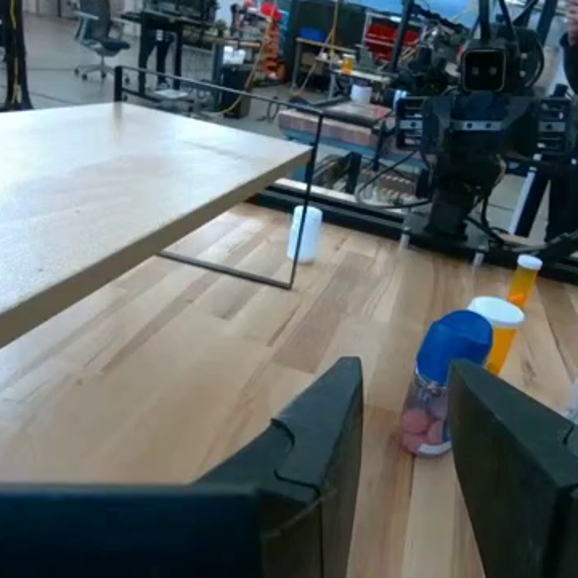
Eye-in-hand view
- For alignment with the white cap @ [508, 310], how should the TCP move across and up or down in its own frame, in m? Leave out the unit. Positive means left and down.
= [-0.107, 0.106]
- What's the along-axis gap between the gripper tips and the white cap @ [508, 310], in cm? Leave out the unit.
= 30.8
